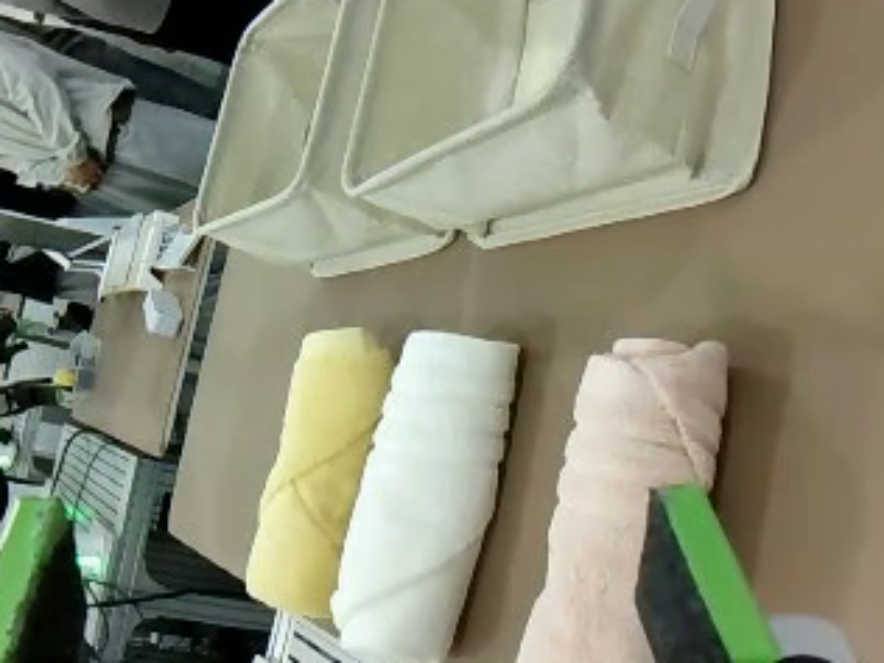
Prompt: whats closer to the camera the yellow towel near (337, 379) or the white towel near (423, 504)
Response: The white towel, by the look of it.

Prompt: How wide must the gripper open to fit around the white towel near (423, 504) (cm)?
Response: About 8.3 cm across.

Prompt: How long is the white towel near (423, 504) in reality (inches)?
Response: Looks like 8.2 in.

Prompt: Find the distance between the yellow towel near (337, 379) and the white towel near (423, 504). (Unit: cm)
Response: That's roughly 18.7 cm.

